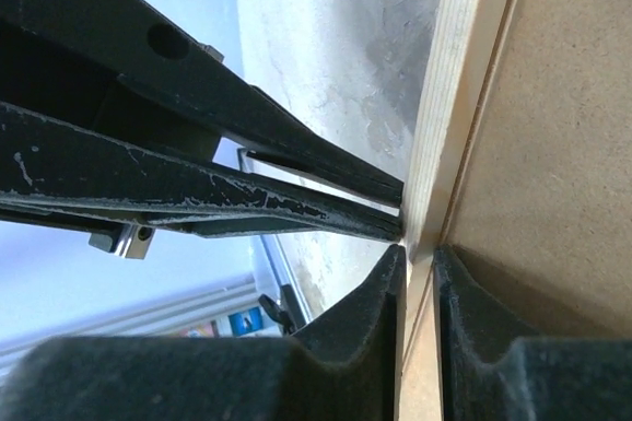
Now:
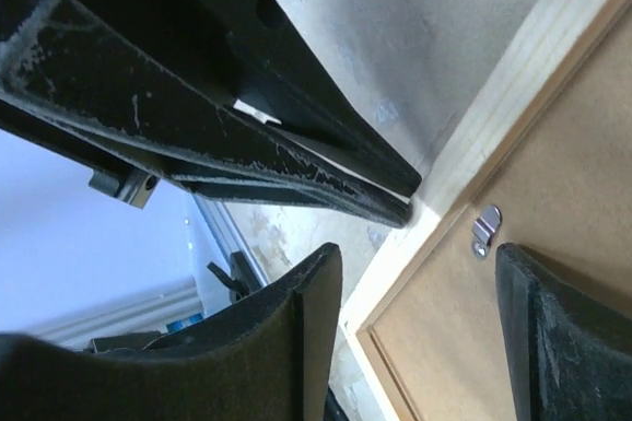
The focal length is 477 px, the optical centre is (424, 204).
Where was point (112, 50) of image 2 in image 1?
moved
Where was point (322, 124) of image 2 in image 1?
moved
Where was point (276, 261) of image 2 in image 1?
[317, 310]
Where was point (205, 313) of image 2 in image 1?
[261, 308]
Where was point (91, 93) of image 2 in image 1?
moved
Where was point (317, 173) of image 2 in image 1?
moved
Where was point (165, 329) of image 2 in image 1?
[227, 321]
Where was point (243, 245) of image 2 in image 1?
[292, 278]
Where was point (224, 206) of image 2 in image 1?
[278, 236]
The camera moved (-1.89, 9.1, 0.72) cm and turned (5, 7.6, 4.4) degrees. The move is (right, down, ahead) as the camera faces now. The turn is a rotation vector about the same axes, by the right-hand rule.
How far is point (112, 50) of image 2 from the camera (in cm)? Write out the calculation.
Match in image 1: it moved, so can't triangulate
Depth ~ 9.5 cm
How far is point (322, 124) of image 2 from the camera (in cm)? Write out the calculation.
Match in image 1: it moved, so can't triangulate
Depth ~ 14.3 cm
